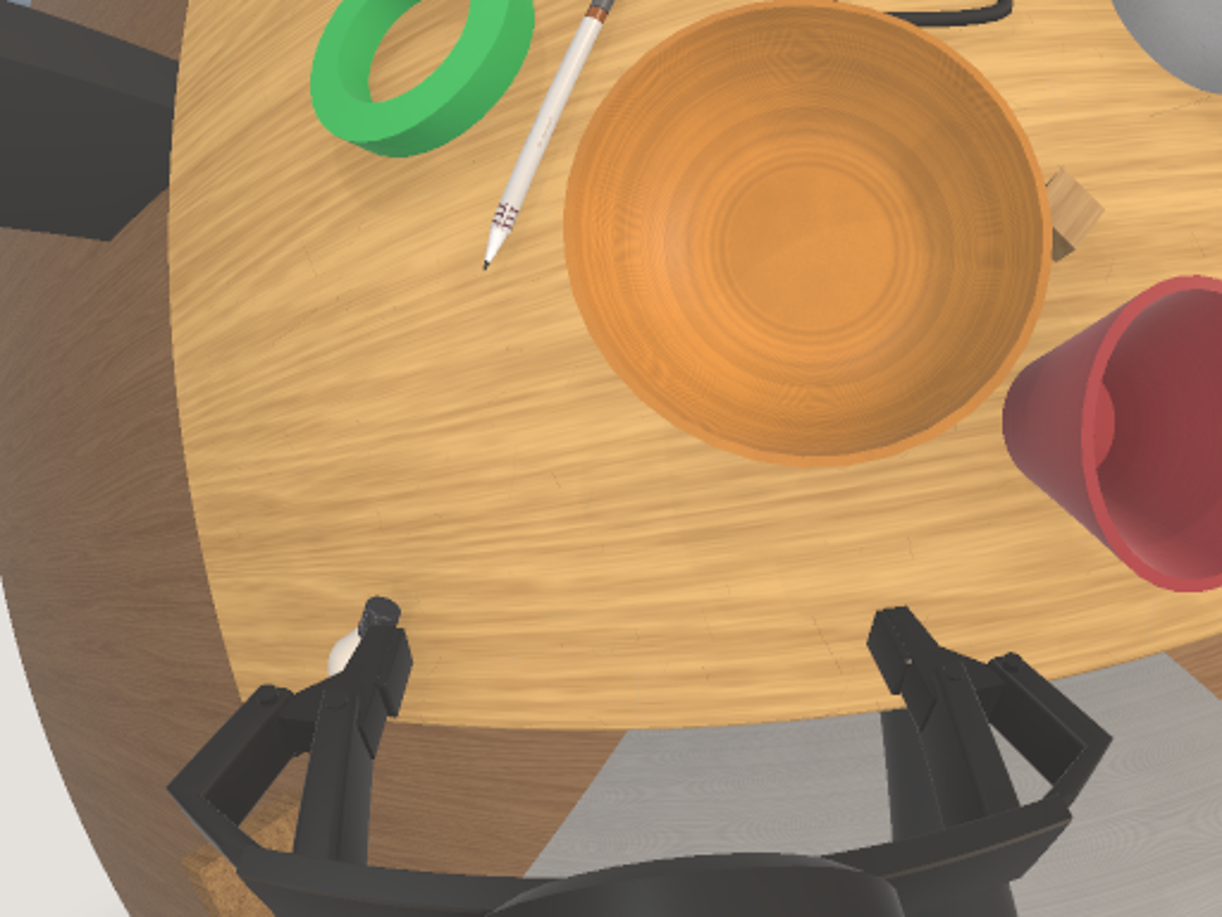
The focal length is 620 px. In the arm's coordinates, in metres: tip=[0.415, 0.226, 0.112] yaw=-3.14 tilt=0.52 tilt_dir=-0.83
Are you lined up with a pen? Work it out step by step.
Pen: at (545, 125)
Where the gripper would land: (725, 542)
Offset right in the picture ≈ -0.066 m
Offset up in the picture ≈ 0.164 m
Picture right, in the arm's axes = (cos(yaw), sin(yaw)) = (cos(-3.14), sin(-3.14)) = (-1.000, -0.002)
Picture up, in the arm's axes = (-sin(yaw), cos(yaw)) = (0.002, -1.000)
Move = offset right · picture right + offset up · picture up = -0.066 · (-1.000, -0.002) + 0.164 · (0.002, -1.000) = (0.066, -0.164) m
New position = tip + move = (0.415, 0.226) + (0.066, -0.164) = (0.481, 0.062) m
Length of the move = √(0.066² + (-0.164)²) = 0.177 m
Lined up (within 0.02 m)? 0.177 ≥ 0.02, so no
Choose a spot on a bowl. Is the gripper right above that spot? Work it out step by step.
Bowl: at (807, 232)
Where the gripper would land: (725, 542)
Offset right in the picture ≈ 0.032 m
Offset up in the picture ≈ 0.110 m
Picture right, in the arm's axes = (cos(yaw), sin(yaw)) = (cos(-3.14), sin(-3.14)) = (-1.000, -0.002)
Picture up, in the arm's axes = (-sin(yaw), cos(yaw)) = (0.002, -1.000)
Move = offset right · picture right + offset up · picture up = 0.032 · (-1.000, -0.002) + 0.110 · (0.002, -1.000) = (-0.032, -0.110) m
New position = tip + move = (0.415, 0.226) + (-0.032, -0.110) = (0.383, 0.116) m
Length of the move = √((-0.032)² + (-0.110)²) = 0.115 m
Lined up (within 0.02 m)? 0.115 ≥ 0.02, so no
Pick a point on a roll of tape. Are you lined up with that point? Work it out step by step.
Roll of tape: at (435, 101)
Where the gripper would land: (725, 542)
Offset right in the picture ≈ -0.109 m
Offset up in the picture ≈ 0.180 m
Picture right, in the arm's axes = (cos(yaw), sin(yaw)) = (cos(-3.14), sin(-3.14)) = (-1.000, -0.002)
Picture up, in the arm's axes = (-sin(yaw), cos(yaw)) = (0.002, -1.000)
Move = offset right · picture right + offset up · picture up = -0.109 · (-1.000, -0.002) + 0.180 · (0.002, -1.000) = (0.109, -0.180) m
New position = tip + move = (0.415, 0.226) + (0.109, -0.180) = (0.524, 0.046) m
Length of the move = √(0.109² + (-0.180)²) = 0.210 m
Lined up (within 0.02 m)? 0.210 ≥ 0.02, so no
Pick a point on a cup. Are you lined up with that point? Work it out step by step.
Cup: at (1134, 431)
Where the gripper would land: (725, 542)
Offset right in the picture ≈ 0.145 m
Offset up in the picture ≈ 0.043 m
Picture right, in the arm's axes = (cos(yaw), sin(yaw)) = (cos(-3.14), sin(-3.14)) = (-1.000, -0.002)
Picture up, in the arm's axes = (-sin(yaw), cos(yaw)) = (0.002, -1.000)
Move = offset right · picture right + offset up · picture up = 0.145 · (-1.000, -0.002) + 0.043 · (0.002, -1.000) = (-0.145, -0.043) m
New position = tip + move = (0.415, 0.226) + (-0.145, -0.043) = (0.270, 0.183) m
Length of the move = √((-0.145)² + (-0.043)²) = 0.151 m
Lined up (within 0.02 m)? 0.151 ≥ 0.02, so no
